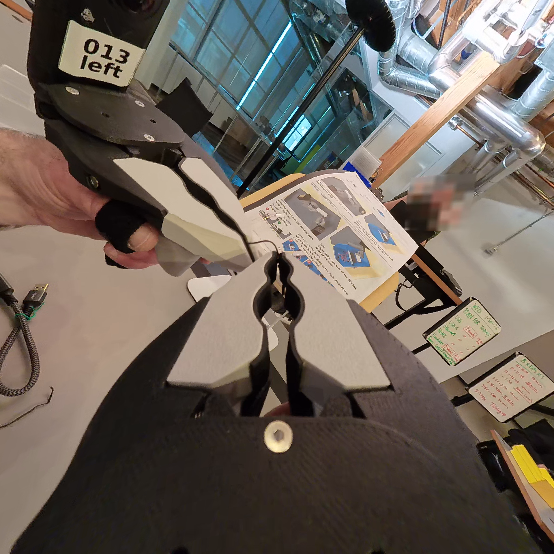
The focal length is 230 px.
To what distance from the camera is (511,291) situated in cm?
350.9

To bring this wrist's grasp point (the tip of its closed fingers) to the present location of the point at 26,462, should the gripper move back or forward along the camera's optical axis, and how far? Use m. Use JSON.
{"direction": "forward", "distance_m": 0.059}

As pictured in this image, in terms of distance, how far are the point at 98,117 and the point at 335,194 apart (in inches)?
18.94

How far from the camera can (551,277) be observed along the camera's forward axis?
331.3 cm

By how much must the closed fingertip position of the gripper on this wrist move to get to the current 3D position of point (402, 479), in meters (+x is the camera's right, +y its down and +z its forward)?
(0.023, 0.053, -0.109)

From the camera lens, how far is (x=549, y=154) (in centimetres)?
241.4

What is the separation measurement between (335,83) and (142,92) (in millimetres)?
3097

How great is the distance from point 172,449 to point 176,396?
0.01 metres

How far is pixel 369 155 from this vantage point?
1458mm

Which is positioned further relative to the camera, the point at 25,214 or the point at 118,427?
the point at 25,214

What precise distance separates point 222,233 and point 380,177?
2743 millimetres

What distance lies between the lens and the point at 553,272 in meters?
3.30

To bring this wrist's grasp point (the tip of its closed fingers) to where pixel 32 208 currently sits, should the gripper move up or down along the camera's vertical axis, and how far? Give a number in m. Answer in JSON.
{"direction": "up", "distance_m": 0.034}

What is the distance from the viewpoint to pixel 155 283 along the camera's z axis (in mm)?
445

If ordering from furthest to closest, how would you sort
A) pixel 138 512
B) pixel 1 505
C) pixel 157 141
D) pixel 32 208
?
pixel 1 505 → pixel 32 208 → pixel 157 141 → pixel 138 512

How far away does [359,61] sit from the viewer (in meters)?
3.43

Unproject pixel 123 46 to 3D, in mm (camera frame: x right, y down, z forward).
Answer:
(-88, -131, 132)

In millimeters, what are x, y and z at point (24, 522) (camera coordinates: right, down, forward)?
(-208, 202, 191)

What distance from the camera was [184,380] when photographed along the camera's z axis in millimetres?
65

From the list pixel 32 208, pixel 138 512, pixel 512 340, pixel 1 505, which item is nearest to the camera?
pixel 138 512

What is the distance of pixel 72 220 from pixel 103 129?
0.284ft

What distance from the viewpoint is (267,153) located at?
1770 millimetres

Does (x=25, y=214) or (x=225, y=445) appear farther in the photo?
(x=25, y=214)

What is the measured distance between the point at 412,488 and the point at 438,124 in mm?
2974

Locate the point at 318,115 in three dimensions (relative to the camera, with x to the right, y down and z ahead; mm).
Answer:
(849, -3339, 4798)

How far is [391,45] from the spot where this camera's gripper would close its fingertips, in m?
2.01
